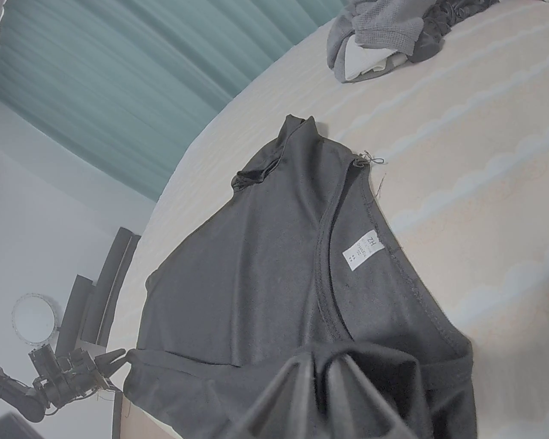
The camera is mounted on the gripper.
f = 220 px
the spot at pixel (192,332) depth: 27.9 centimeters.
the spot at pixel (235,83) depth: 148.9 centimeters.
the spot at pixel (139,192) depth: 254.5 centimeters.
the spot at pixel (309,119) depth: 28.2 centimeters.
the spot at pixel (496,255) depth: 8.7 centimeters.
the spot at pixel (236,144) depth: 60.3 centimeters.
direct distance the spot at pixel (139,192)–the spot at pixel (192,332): 277.9 centimeters.
